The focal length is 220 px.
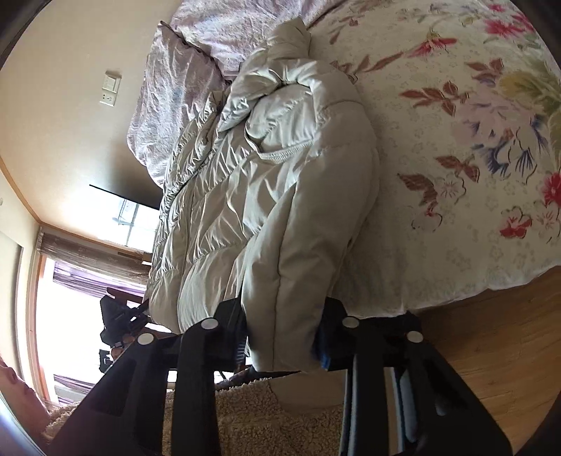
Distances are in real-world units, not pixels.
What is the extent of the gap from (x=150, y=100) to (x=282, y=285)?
2.526 ft

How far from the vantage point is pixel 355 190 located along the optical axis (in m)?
0.100

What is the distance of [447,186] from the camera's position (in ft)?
0.287

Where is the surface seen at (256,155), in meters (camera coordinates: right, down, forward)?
(-0.023, -0.071, 0.202)

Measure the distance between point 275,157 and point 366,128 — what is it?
82mm

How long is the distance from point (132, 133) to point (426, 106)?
1026 mm

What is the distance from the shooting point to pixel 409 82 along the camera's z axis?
114 millimetres

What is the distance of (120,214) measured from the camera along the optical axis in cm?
277.7

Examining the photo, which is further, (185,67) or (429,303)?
(185,67)

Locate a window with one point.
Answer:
(81, 309)

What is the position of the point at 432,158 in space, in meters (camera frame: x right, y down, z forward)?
(0.087, -0.040, 0.097)

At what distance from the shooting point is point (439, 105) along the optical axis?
94 millimetres

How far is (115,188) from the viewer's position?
1.038 meters

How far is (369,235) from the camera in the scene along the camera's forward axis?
11.9 cm

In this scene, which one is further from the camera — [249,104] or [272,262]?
[249,104]

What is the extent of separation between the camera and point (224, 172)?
246 mm

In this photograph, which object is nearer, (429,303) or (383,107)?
(429,303)

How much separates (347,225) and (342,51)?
0.767ft
